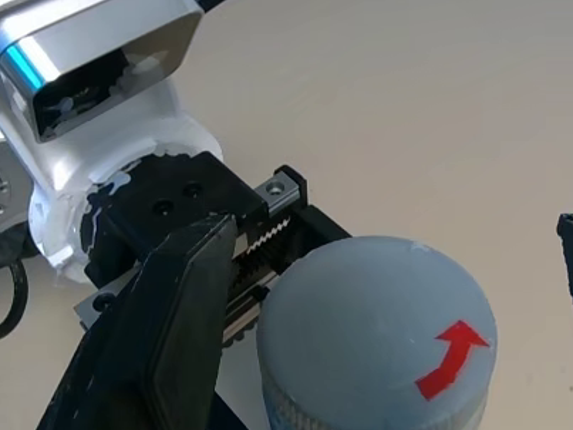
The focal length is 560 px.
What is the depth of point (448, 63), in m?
0.640
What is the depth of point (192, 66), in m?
0.635
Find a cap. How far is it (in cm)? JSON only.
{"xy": [378, 353], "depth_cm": 11.8}
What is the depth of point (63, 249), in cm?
17.4
